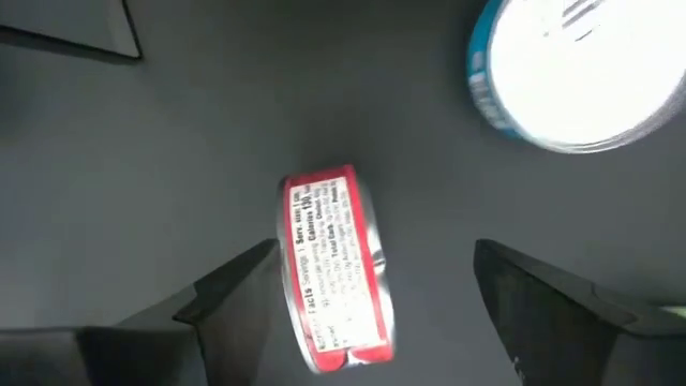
[INFO] the red-labelled tin at (332, 273) observed depth: 0.11 m.
[INFO] the red-labelled tin at (332, 273) left-right relation to gripper: Left.
